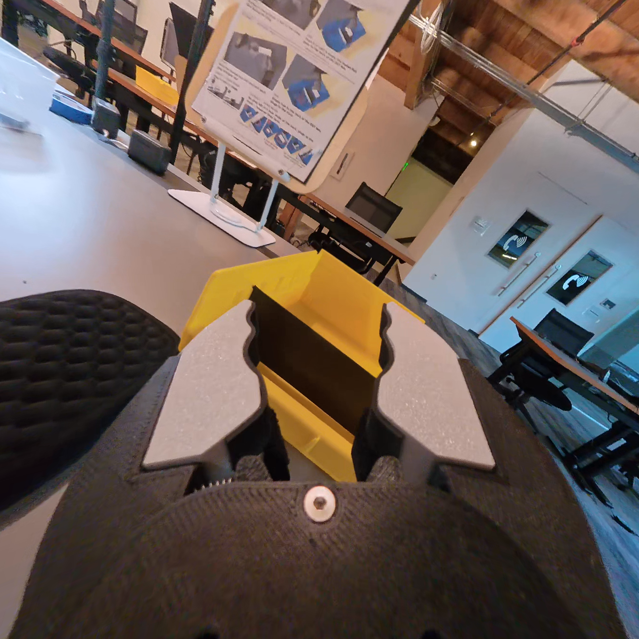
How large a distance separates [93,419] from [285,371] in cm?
16.8

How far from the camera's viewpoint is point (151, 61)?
2.86 m

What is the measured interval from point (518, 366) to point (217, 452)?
2876mm

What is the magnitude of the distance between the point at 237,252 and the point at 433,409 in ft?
1.71

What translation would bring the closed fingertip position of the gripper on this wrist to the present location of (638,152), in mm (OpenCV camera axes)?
(4049, -2117, 3261)

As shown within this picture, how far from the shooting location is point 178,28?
5.009 ft

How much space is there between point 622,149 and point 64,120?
525.8 centimetres

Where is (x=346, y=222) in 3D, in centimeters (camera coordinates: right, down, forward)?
(17.6, -62.1, 171.5)

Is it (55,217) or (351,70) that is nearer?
(55,217)

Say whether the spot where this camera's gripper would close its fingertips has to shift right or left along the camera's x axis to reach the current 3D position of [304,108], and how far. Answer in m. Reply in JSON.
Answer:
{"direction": "left", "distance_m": 0.029}

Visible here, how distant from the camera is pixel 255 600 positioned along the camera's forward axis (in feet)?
0.13

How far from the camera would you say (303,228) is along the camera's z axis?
4.43 m

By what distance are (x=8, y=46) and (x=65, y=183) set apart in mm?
288

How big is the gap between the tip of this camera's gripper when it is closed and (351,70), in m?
0.59

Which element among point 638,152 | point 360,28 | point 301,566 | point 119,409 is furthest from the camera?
point 638,152

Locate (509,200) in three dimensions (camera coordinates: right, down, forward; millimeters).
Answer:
(2817, -1762, 3970)

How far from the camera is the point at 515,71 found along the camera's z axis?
3860mm

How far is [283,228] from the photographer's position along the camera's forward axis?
9.217 ft

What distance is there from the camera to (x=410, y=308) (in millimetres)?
3940

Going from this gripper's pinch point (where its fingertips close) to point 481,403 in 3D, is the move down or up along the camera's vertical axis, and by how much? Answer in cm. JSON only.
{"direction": "down", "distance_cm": 3.2}

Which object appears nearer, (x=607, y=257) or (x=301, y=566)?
(x=301, y=566)

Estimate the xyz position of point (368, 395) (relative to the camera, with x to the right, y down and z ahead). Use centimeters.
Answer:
(5.0, 7.8, 27.3)

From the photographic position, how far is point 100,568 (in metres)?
0.04

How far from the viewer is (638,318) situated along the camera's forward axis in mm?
4014

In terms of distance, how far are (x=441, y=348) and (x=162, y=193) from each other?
0.66 metres

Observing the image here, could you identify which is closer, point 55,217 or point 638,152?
point 55,217

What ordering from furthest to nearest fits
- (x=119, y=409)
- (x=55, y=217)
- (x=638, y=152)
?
(x=638, y=152)
(x=55, y=217)
(x=119, y=409)
